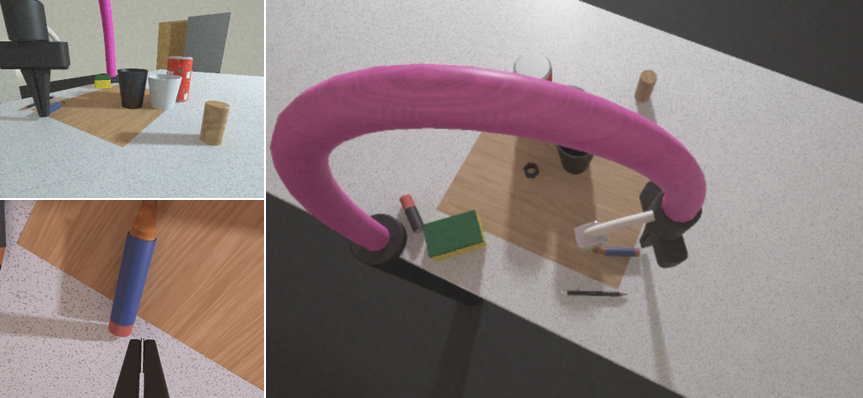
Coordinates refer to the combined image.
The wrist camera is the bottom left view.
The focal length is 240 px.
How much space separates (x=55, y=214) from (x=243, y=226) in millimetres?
96

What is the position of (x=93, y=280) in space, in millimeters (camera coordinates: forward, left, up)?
(139, 22, 11)

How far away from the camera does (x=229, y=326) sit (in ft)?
0.492

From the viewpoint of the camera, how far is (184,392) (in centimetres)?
18.2

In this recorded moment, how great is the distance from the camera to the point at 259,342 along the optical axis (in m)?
0.155

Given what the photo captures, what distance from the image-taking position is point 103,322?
0.153 meters

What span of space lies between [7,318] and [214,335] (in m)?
0.133

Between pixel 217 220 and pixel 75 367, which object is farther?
pixel 75 367

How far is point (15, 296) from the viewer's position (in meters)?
0.147

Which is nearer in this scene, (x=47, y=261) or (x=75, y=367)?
(x=47, y=261)

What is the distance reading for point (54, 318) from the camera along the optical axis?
153 mm

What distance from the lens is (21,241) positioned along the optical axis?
13.0 centimetres

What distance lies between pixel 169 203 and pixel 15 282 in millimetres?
98

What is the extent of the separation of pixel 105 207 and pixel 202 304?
7.8 cm

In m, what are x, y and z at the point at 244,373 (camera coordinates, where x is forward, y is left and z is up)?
(0.170, -0.083, -0.055)

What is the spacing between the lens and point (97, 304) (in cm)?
14.7

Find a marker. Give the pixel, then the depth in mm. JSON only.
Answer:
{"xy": [134, 269], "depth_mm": 118}
